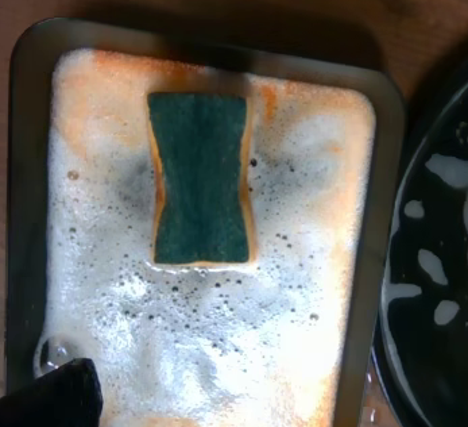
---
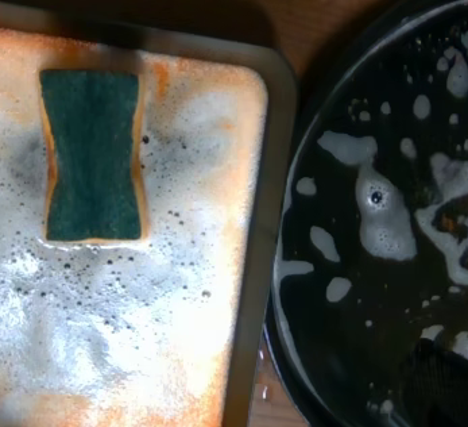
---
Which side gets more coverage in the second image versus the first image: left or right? right
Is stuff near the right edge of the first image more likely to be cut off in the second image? no
